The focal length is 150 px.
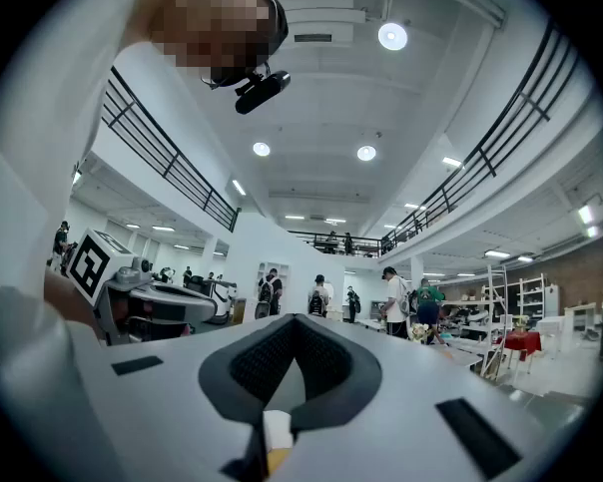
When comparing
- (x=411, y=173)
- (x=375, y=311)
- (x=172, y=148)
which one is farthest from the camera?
(x=375, y=311)

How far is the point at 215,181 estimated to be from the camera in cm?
452.1

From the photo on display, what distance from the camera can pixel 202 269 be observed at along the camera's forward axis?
3.870 m

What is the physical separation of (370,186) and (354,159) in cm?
166.4

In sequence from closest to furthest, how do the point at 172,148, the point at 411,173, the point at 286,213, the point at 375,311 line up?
1. the point at 172,148
2. the point at 411,173
3. the point at 375,311
4. the point at 286,213

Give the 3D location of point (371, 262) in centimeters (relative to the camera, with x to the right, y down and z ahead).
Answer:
(289.7, 90.1, 588.0)

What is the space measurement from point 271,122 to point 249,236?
148.83 inches

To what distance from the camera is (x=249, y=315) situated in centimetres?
371.3

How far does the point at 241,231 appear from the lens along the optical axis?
5.037 meters

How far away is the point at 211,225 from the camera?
159.35 inches

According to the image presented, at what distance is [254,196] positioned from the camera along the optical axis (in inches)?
267.56

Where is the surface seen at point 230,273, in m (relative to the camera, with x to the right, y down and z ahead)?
(-2.306, 1.068, 4.545)

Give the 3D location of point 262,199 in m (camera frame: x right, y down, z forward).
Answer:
(-2.031, -2.171, 7.496)

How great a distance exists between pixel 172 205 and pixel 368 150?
5.079 metres

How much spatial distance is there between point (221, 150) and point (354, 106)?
14.957 ft

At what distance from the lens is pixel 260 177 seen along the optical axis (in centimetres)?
643.9

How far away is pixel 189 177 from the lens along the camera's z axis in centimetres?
337.0

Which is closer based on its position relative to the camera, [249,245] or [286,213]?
[249,245]

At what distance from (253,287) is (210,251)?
66.63 inches

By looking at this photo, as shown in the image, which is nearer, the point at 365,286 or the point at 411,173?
the point at 411,173

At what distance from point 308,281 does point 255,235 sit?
2344 mm

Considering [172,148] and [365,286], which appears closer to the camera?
[172,148]

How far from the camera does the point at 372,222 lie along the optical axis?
23.475ft
